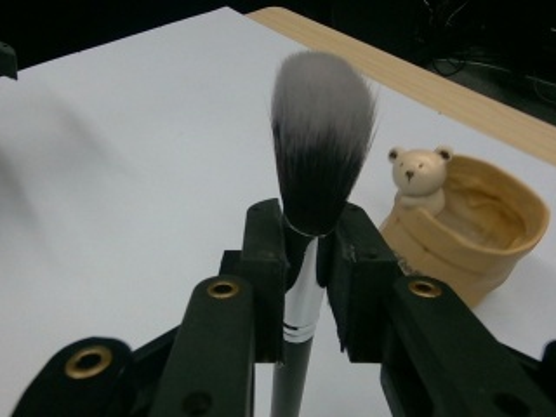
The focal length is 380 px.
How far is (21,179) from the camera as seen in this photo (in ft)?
1.120

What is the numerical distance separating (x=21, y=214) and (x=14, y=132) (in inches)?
5.14

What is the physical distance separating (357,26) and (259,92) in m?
1.287

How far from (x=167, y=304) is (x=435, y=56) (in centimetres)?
175.8

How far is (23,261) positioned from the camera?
28.0 cm

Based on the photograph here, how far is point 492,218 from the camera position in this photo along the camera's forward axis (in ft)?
0.798

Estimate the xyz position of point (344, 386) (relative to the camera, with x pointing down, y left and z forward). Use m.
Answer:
(0.102, -0.038, 0.216)

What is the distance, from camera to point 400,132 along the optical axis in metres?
0.377

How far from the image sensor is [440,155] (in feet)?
0.642

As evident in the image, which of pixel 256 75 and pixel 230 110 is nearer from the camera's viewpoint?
pixel 230 110

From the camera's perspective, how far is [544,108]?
1.481 meters

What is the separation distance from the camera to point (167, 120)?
0.400 metres

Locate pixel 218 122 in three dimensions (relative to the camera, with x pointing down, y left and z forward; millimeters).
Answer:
(-90, 63, 396)

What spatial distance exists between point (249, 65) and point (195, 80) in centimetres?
7.3

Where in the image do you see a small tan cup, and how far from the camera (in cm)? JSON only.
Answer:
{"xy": [475, 230], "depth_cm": 25.5}

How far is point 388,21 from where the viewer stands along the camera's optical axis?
1.490m

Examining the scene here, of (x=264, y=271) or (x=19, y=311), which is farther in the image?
(x=19, y=311)

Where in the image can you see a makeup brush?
[318,138]

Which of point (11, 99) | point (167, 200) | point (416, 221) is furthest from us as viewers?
point (11, 99)
